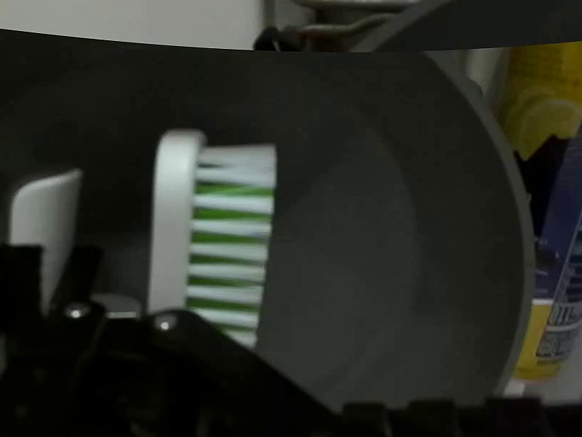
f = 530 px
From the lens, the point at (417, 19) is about 13 cm away.
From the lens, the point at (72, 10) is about 23 cm away.
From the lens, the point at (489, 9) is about 13 cm away.
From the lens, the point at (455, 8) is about 13 cm away.
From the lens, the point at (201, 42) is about 23 cm away.
